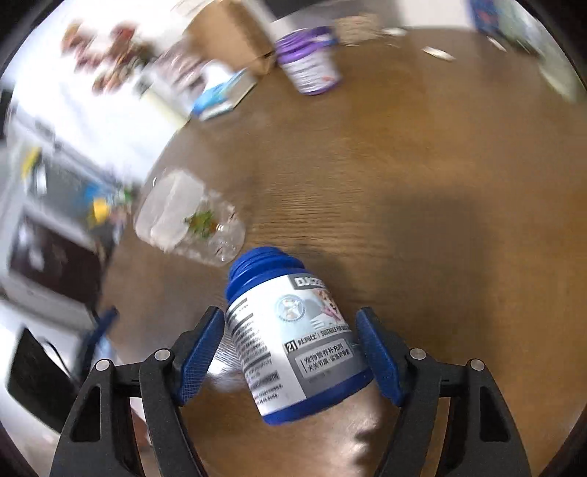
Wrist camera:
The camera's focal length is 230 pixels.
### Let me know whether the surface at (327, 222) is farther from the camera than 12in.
No.

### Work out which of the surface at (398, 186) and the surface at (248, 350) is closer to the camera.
surface at (248, 350)

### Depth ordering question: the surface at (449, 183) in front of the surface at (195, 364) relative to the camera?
No.

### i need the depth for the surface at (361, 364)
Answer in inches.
3.6

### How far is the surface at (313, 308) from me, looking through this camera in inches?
4.1

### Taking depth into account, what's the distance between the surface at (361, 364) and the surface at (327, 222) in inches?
4.7

